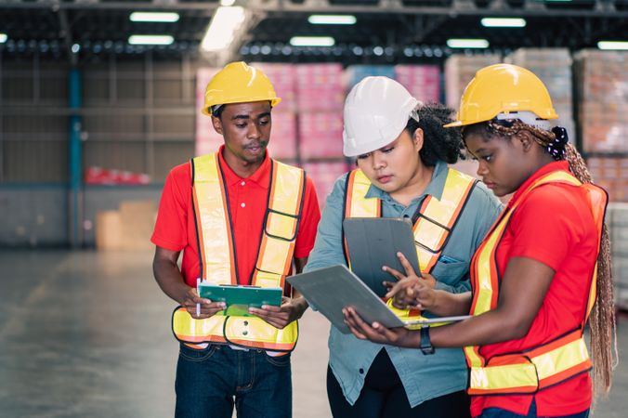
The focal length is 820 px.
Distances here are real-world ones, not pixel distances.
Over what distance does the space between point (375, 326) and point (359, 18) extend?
18171 millimetres

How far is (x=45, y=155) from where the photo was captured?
21.5m

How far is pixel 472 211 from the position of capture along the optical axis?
101 inches

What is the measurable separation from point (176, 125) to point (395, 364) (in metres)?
19.8

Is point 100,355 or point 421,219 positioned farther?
point 100,355

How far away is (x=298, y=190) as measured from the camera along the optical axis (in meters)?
3.12

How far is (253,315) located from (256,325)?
7 centimetres

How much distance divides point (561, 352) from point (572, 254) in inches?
10.0

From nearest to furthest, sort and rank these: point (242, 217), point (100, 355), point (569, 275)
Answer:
point (569, 275) → point (242, 217) → point (100, 355)

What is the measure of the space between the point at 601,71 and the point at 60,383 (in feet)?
29.2

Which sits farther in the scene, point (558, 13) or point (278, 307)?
point (558, 13)

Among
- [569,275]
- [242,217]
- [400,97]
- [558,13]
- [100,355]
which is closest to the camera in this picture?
[569,275]

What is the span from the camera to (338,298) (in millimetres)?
2281

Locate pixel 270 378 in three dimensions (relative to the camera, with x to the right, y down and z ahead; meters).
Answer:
(-0.16, 0.61, 2.95)

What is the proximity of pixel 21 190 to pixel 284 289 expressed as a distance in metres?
19.5

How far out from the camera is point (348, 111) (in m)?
2.53

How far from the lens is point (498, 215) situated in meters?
2.60

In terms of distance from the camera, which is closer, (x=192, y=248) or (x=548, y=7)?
(x=192, y=248)

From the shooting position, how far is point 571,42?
2236cm

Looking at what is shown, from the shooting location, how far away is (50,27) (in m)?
20.5

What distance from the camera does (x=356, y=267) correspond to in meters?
2.49

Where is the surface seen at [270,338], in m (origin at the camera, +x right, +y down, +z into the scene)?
(-0.15, 0.46, 2.94)

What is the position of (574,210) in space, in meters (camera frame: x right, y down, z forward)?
(0.64, 0.00, 2.02)
